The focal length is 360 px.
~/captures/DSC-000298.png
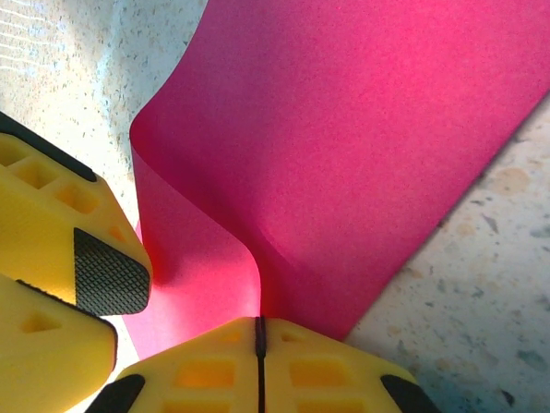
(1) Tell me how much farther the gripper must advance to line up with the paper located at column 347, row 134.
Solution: Approximately 0.8 centimetres
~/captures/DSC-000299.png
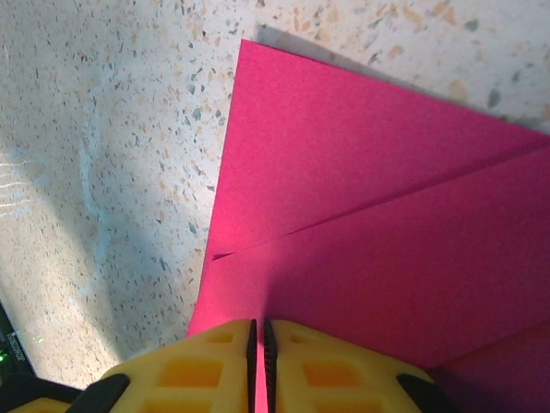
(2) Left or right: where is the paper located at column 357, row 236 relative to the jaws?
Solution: Right
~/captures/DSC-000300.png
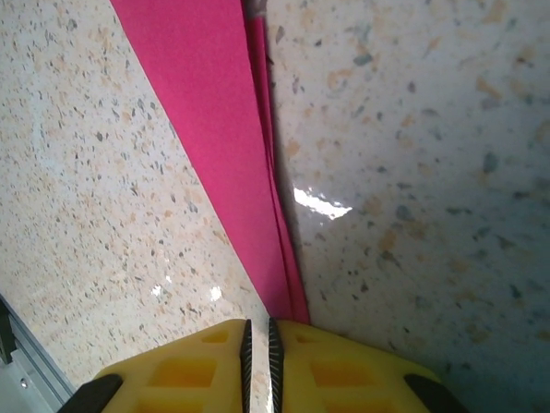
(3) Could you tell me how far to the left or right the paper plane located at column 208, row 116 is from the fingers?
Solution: Left 1.3 centimetres
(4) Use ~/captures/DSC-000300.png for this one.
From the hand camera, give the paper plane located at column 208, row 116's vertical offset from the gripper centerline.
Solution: Up 5.2 centimetres
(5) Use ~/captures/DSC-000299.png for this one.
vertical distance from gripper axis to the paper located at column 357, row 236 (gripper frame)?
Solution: Up 3.5 centimetres
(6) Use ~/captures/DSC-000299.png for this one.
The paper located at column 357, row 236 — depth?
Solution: Approximately 7.0 centimetres
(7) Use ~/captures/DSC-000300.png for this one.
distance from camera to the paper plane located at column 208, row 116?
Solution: Approximately 8.8 centimetres
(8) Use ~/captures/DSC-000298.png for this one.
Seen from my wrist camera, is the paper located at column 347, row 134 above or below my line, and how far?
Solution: Up 5.1 centimetres
